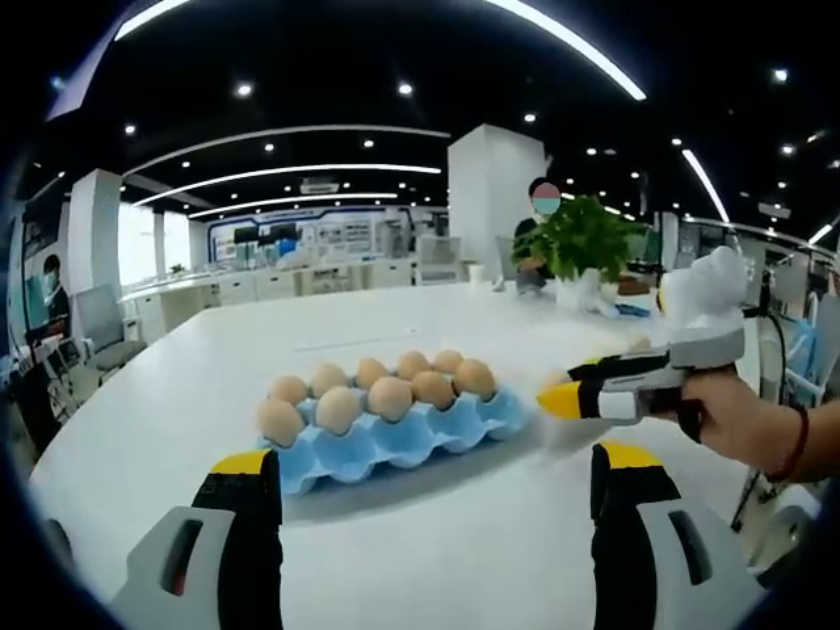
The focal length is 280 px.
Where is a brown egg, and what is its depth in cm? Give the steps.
Position in the image: (433, 387)
Edges: (412, 379), (453, 397)
Size in the image = sqrt((453 - 412)**2 + (397 - 379)**2) = 45 px
Real size ~ 4.2 cm
Depth = focal length * real size / size in the image = 280 * 4.2 / 45 = 26.1 cm
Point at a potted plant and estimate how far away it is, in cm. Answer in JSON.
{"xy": [582, 243], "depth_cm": 62.6}
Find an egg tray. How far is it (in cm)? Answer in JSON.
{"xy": [345, 458], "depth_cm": 19.5}
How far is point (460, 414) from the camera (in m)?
0.244
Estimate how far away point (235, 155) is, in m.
3.203
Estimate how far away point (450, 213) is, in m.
4.080
